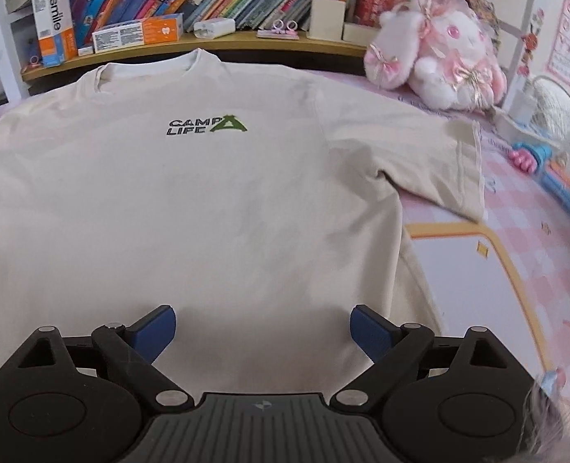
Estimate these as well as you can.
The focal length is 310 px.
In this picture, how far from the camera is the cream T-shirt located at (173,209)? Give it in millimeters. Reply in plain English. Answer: Measured from the camera, the cream T-shirt located at (173,209) is 201 millimetres away.
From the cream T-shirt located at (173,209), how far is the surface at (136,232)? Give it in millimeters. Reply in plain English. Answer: The distance of the cream T-shirt located at (173,209) from the surface at (136,232) is about 30 millimetres.
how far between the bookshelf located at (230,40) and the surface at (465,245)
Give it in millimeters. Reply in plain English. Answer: From the bookshelf located at (230,40) to the surface at (465,245) it is 405 millimetres.
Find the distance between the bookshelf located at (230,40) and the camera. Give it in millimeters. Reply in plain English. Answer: The camera's distance to the bookshelf located at (230,40) comes out to 385 millimetres.
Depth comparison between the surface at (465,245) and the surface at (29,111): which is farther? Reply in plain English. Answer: Depth comparison of the surface at (465,245) and the surface at (29,111): the farther is the surface at (29,111).
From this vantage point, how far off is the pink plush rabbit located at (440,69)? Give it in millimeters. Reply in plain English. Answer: In this image, the depth of the pink plush rabbit located at (440,69) is roughly 329 millimetres.
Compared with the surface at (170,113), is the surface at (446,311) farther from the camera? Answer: No
